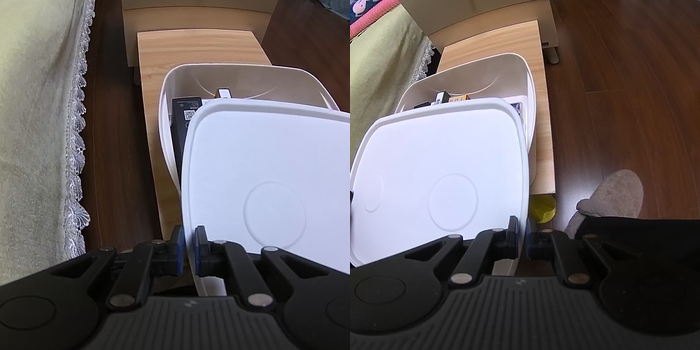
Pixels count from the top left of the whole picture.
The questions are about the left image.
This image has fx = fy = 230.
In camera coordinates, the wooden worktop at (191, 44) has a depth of 498 millimeters.
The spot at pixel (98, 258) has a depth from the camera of 83 millimeters.
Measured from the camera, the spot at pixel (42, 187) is 266 millimeters away.
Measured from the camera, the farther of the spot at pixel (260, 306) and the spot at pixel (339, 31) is the spot at pixel (339, 31).
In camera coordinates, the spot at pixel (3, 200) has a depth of 178 millimeters.
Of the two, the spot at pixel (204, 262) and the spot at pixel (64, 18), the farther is the spot at pixel (64, 18).
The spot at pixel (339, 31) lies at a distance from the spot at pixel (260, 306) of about 1849 millimeters.
